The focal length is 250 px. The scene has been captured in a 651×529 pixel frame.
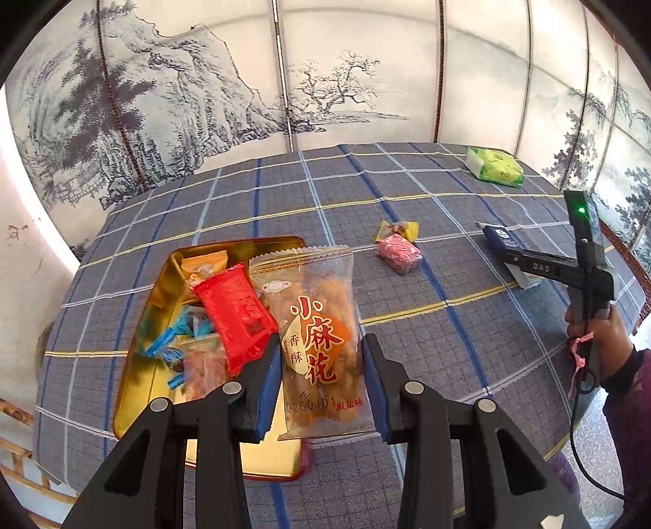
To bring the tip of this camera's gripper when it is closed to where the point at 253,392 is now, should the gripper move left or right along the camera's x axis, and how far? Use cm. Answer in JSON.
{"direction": "left", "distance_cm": 2.4}

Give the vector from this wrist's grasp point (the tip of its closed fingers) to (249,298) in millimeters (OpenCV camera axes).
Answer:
(-71, -15, 100)

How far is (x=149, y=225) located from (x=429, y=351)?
1.758ft

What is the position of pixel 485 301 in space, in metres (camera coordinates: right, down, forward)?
(0.195, 0.029, 0.258)

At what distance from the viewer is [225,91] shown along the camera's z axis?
1.675 ft

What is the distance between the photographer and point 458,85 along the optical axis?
56.7 cm

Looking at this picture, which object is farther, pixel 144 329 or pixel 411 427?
pixel 144 329

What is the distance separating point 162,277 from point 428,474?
306 mm

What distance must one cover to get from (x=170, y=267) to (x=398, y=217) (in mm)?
334

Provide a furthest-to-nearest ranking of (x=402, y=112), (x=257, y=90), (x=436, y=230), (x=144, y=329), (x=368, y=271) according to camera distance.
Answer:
(x=402, y=112) → (x=257, y=90) → (x=436, y=230) → (x=368, y=271) → (x=144, y=329)

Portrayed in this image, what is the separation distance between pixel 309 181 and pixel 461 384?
42.5 cm

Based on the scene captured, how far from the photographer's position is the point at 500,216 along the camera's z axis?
1.215 ft

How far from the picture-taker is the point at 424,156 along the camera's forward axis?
54.5 cm

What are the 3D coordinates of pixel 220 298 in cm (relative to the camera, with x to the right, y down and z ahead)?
(-10.1, 2.1, 23.1)

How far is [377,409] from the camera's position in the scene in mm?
80

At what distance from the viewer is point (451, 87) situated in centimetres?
57.3

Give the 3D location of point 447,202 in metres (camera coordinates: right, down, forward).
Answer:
(0.222, -0.135, 0.398)

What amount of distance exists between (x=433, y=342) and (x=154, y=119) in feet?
2.709

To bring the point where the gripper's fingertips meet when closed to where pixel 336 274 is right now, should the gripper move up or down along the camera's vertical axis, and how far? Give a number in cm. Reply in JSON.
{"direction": "up", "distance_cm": 3.6}

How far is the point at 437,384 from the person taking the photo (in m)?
0.202

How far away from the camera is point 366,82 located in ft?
1.862

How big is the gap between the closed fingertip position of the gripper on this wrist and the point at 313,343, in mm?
23

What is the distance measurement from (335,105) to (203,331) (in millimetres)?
699

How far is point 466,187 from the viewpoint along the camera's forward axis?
43.9cm

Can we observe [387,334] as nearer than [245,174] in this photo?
Yes

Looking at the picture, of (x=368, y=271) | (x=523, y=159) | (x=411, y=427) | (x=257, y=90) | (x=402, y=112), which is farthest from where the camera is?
(x=523, y=159)

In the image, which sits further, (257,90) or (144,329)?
(257,90)
